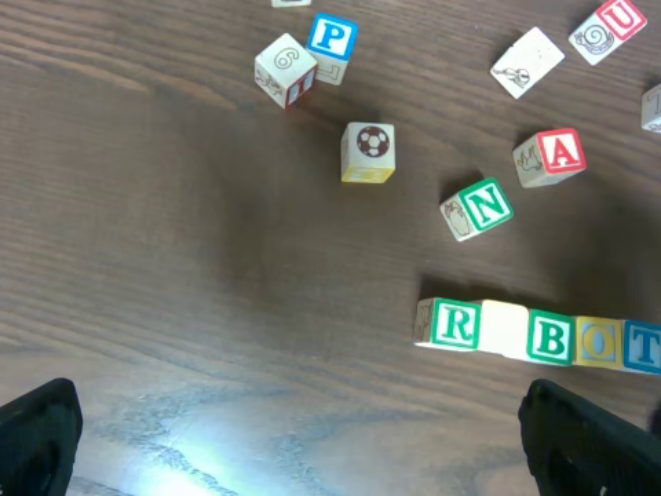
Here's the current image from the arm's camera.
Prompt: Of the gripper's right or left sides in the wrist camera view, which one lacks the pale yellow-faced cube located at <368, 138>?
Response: Left

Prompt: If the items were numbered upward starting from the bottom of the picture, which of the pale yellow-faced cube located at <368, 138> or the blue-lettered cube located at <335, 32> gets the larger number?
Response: The blue-lettered cube

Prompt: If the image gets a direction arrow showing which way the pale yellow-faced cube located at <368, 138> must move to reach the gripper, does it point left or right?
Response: Left

